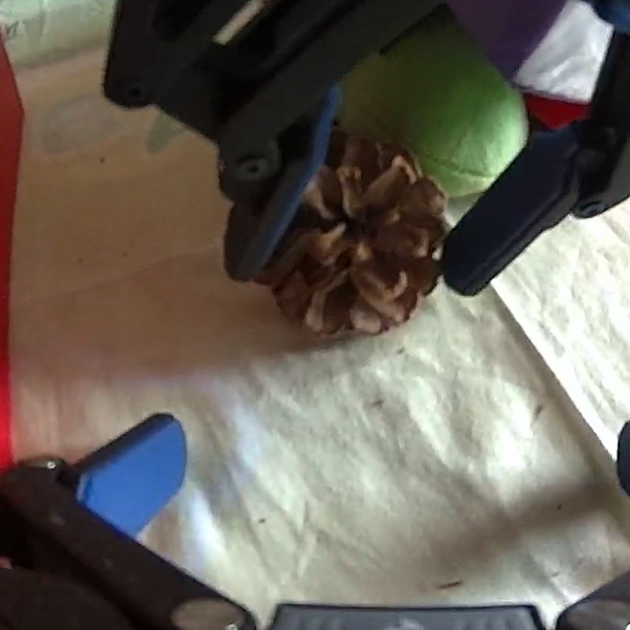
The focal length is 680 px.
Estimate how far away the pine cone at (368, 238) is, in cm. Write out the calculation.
Physical size ~ 5.1 cm
Edges: (318, 335), (411, 156)
Size in the image = sqrt((411 - 318)**2 + (335 - 156)**2) = 202 px
Distance = focal length * physical size / size in the image = 680 * 5.1 / 202 = 17.2 cm
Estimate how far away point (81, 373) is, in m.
0.171
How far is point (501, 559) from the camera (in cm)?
14.2
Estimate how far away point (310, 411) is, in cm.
16.7
